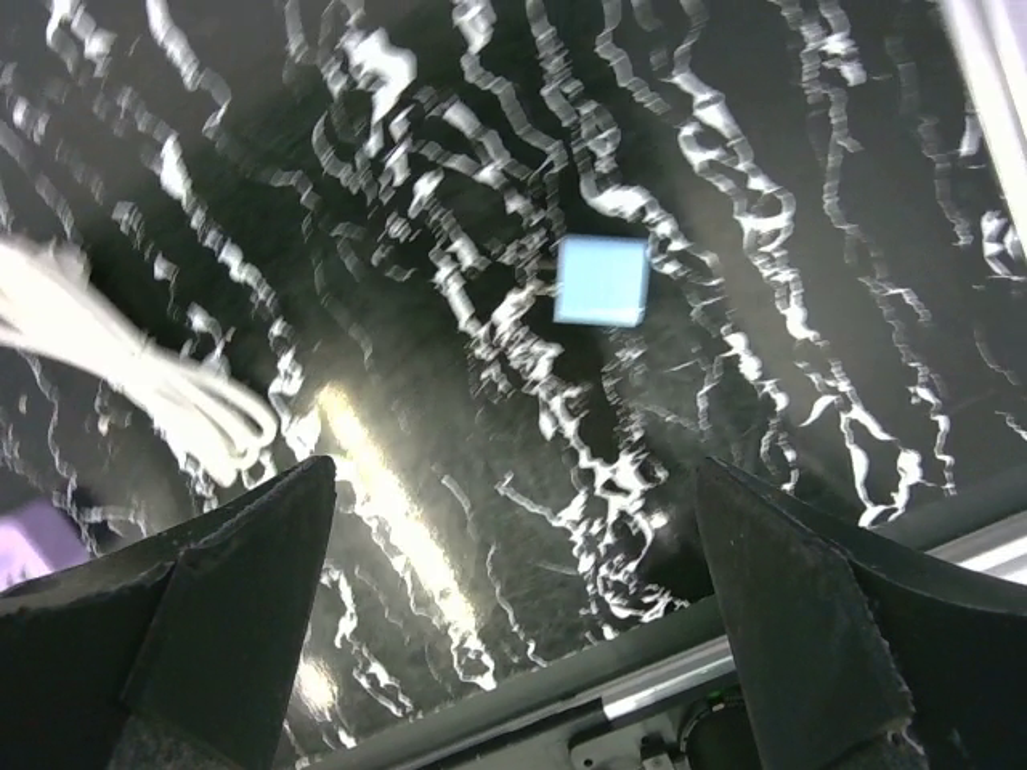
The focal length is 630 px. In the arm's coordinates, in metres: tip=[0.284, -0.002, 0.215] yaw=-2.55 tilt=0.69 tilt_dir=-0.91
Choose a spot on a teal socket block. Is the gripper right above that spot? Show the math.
Teal socket block: at (600, 271)
Where the gripper would land: (539, 360)
Gap right in the image ≈ 0.032 m
Gap up in the image ≈ 0.047 m
Image right, in the arm's axes = (cos(yaw), sin(yaw)) = (cos(-2.55), sin(-2.55)) = (-0.830, -0.558)
Image up, in the arm's axes = (-sin(yaw), cos(yaw)) = (0.558, -0.830)
Move = gap right × image right + gap up × image up = 0.032 × (-0.830, -0.558) + 0.047 × (0.558, -0.830) = (0.000, -0.057) m
Target = tip + move = (0.284, -0.002) + (0.000, -0.057) = (0.284, -0.059) m
Distance to move = √(0.000² + (-0.057)²) = 0.057 m
Lined up (within 0.02 m)? 0.057 ≥ 0.02, so no
